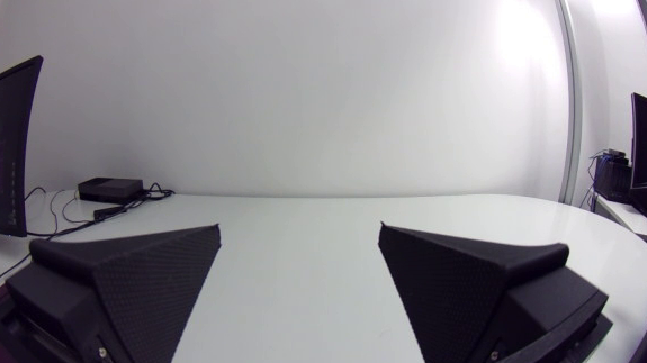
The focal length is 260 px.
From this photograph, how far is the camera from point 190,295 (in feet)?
0.252

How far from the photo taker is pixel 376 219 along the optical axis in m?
0.644

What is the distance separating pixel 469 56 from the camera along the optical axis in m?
0.733

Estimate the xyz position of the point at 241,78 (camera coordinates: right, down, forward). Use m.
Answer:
(-0.240, -0.306, 0.685)

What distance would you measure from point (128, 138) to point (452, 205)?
1.110 meters

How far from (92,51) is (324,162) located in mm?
982

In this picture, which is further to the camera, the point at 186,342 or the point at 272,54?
the point at 272,54

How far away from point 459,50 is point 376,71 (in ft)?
1.137

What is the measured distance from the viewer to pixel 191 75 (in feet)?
2.170

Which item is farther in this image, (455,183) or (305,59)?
(455,183)

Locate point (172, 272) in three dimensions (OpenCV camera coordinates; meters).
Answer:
(-0.046, 0.030, 0.066)

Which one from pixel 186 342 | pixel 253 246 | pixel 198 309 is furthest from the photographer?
pixel 253 246

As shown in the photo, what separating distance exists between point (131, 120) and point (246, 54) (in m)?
0.465

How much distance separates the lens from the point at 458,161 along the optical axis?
2.754ft

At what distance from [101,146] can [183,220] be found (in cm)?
53.6

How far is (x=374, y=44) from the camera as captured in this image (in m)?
0.696

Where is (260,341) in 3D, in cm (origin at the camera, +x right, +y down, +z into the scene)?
(-6.9, 19.1, 25.4)

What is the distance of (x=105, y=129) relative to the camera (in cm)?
66.4

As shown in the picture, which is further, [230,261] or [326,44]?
[326,44]

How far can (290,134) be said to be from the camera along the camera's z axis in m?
0.751

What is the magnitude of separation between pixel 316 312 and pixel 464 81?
85.4 cm

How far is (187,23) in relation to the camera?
60.6cm

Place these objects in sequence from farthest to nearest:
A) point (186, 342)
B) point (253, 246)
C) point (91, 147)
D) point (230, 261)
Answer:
point (91, 147), point (253, 246), point (230, 261), point (186, 342)
